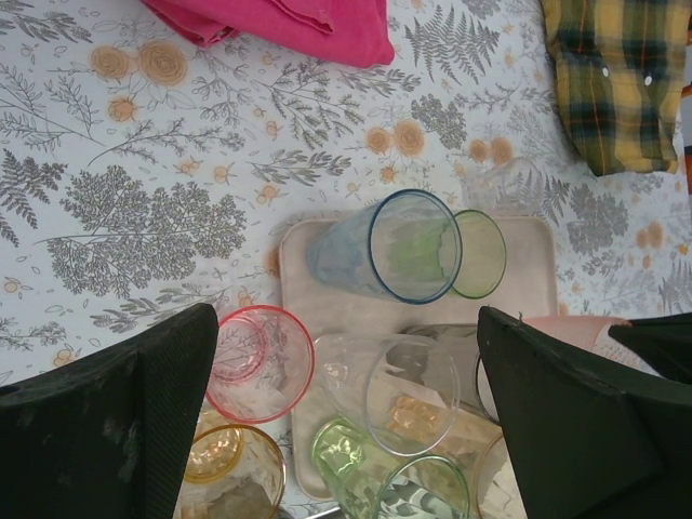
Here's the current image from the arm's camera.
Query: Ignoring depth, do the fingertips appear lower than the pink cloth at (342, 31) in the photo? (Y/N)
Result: Y.
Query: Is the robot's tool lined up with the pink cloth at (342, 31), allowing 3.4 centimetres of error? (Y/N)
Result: N.
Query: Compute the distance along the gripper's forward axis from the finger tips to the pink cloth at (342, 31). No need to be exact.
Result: 36 centimetres forward.
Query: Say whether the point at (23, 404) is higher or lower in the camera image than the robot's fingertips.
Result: Lower.
